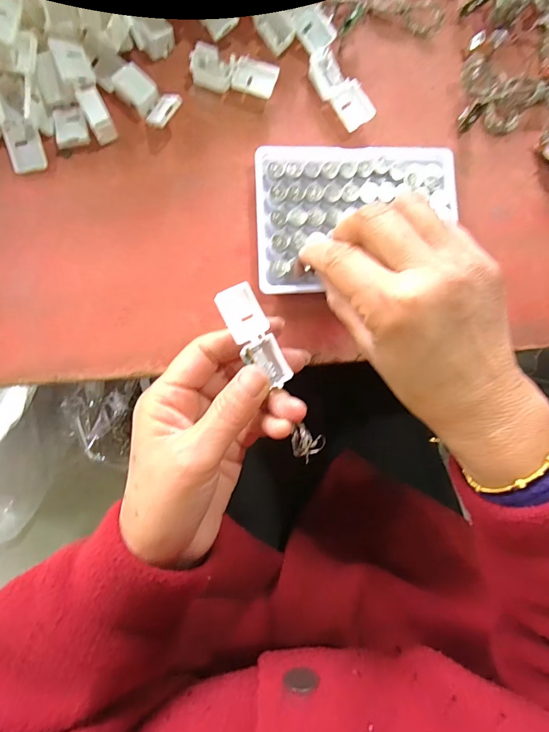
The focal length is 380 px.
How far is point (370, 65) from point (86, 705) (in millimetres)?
411

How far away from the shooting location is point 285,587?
29.4 cm

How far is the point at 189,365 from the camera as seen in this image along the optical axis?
0.201m

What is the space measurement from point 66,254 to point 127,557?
0.182m

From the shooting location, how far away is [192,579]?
197 millimetres

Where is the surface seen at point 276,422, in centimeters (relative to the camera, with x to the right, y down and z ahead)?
(0.1, 2.8, 18.9)

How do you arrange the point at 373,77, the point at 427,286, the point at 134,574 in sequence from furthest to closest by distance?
the point at 373,77, the point at 134,574, the point at 427,286

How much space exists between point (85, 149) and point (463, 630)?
431 millimetres

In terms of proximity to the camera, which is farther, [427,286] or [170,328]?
[170,328]

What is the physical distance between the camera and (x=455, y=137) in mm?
261

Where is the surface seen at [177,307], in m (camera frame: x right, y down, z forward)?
(-0.062, -0.037, 0.238)

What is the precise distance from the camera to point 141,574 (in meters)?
0.179

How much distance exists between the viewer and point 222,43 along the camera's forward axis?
251mm

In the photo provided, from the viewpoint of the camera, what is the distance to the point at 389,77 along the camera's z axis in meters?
0.260

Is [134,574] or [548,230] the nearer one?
[134,574]

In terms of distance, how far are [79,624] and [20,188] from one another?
25.3cm

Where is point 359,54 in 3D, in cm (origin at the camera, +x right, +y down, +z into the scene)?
(5.9, -21.6, 26.0)

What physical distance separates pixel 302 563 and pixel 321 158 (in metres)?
0.294

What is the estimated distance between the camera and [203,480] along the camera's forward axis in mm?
183

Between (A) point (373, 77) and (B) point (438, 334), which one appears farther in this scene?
(A) point (373, 77)

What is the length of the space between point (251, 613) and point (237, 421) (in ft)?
0.681

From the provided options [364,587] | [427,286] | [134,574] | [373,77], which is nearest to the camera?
[427,286]

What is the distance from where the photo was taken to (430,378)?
0.561ft
